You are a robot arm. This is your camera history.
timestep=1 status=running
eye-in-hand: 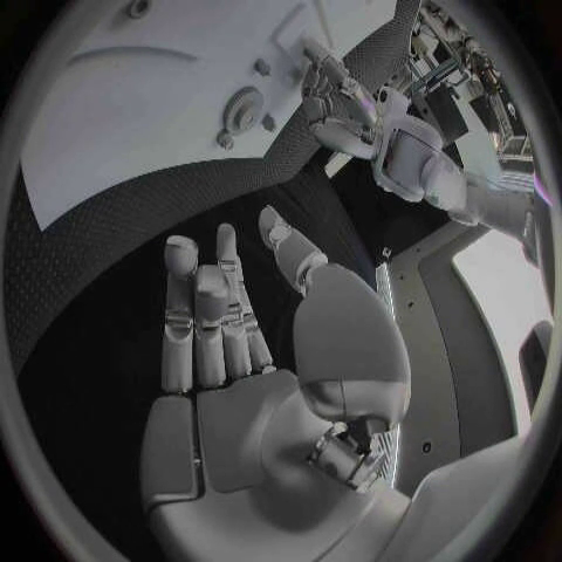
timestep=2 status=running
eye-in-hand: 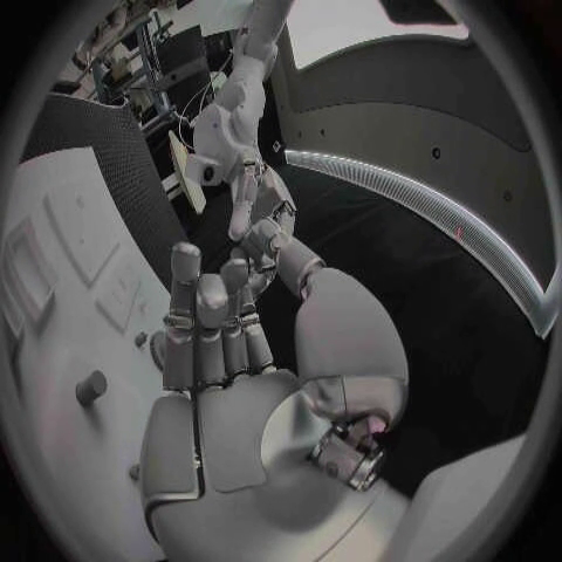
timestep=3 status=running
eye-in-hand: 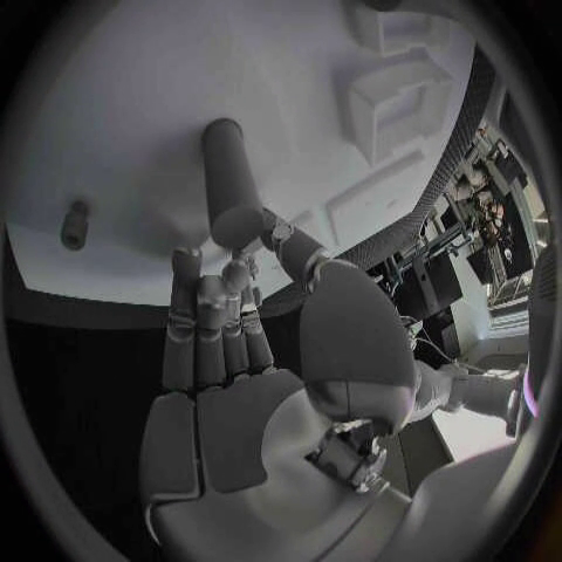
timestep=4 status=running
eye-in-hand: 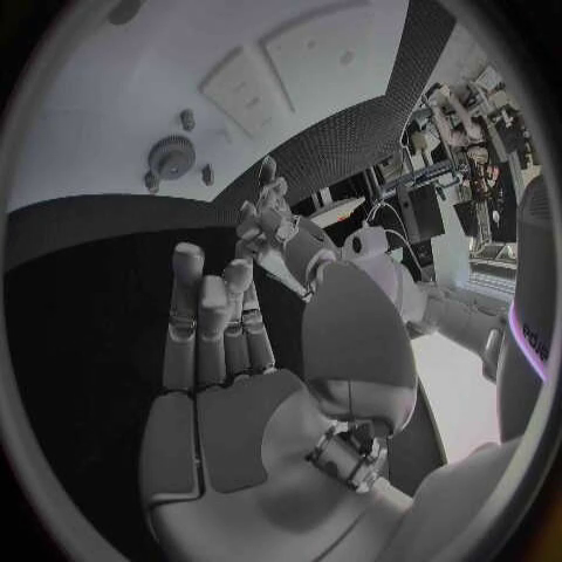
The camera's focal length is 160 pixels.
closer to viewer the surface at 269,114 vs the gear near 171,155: The gear near 171,155.
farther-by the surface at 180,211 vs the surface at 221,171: 5 cm.
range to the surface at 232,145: 20 cm.
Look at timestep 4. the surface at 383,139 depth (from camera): 30 cm.
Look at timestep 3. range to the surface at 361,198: 13 cm.
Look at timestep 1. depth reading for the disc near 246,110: 15 cm.
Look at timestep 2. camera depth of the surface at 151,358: 19 cm.
